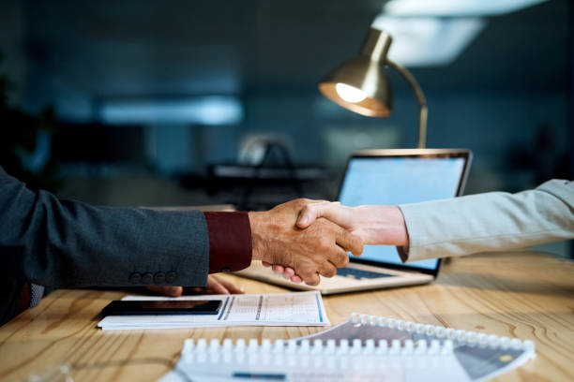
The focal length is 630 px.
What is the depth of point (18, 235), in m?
0.744
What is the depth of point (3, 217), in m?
0.742
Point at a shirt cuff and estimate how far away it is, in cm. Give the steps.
Location: (229, 241)
Opposite edges: (227, 213), (230, 271)
Apparent size = √((230 − 227)² + (271 − 213)²) = 58 px
True size ≈ 7.6 cm
Depth = focal length × true size ÷ apparent size = 630 × 7.6 ÷ 58 = 82.6 cm
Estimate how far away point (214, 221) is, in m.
0.827
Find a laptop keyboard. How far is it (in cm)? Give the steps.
Location: (360, 273)
Opposite edges: (337, 271), (393, 275)
Apparent size = √((393 − 337)² + (275 − 271)²) = 56 px
True size ≈ 9.0 cm
Depth = focal length × true size ÷ apparent size = 630 × 9.0 ÷ 56 = 101.2 cm
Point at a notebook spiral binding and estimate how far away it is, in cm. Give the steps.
Location: (317, 347)
Opposite edges: (184, 347), (452, 347)
Apparent size = 452 − 184 = 268 px
True size ≈ 28.2 cm
Depth = focal length × true size ÷ apparent size = 630 × 28.2 ÷ 268 = 66.3 cm
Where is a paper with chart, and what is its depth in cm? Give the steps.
Location: (233, 312)
Opposite edges: (99, 321), (323, 308)
Apparent size = √((323 − 99)² + (321 − 308)²) = 224 px
True size ≈ 28.6 cm
Depth = focal length × true size ÷ apparent size = 630 × 28.6 ÷ 224 = 80.4 cm
